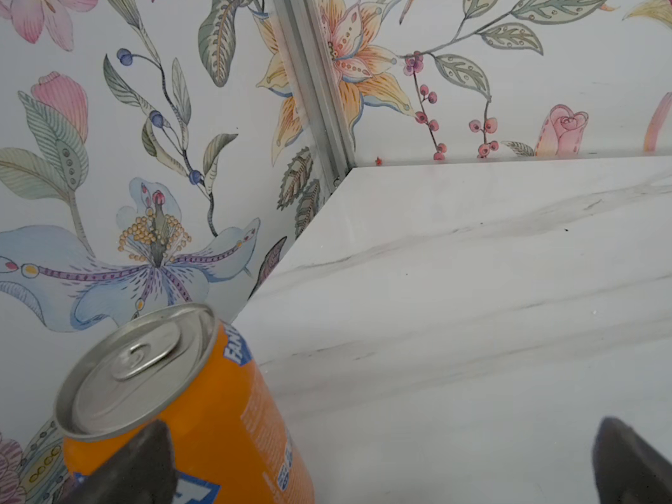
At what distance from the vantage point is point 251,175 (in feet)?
1.511

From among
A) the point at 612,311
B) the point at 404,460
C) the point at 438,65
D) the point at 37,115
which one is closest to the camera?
the point at 404,460

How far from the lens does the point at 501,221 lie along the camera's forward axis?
36.3cm

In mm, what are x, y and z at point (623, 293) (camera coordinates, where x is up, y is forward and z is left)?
(-25, 266, -190)

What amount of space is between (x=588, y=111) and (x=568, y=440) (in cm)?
34.4

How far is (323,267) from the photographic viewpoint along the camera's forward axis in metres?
0.388

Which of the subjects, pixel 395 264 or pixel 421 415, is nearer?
pixel 421 415

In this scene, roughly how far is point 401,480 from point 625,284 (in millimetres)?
188

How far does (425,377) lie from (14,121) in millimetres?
293

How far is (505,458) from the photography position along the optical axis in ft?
0.710

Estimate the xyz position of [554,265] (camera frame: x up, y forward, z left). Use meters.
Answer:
(-0.009, 0.305, -0.164)

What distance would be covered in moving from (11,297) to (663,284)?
41.2cm

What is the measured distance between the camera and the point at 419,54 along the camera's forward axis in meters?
0.466

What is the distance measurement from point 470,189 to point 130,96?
31.0 cm

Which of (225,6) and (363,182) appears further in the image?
(363,182)

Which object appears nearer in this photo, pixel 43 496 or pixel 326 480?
pixel 326 480

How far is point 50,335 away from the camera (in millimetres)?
314

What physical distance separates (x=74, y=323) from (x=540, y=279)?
1.075ft

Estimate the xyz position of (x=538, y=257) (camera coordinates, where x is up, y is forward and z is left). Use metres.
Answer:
(-0.003, 0.316, -0.157)

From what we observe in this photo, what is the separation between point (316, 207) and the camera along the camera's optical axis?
0.571 meters

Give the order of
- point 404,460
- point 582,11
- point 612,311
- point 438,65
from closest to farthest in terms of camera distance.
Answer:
point 404,460, point 612,311, point 582,11, point 438,65

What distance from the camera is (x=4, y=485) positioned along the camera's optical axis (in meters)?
0.298

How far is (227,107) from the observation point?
42.5 cm
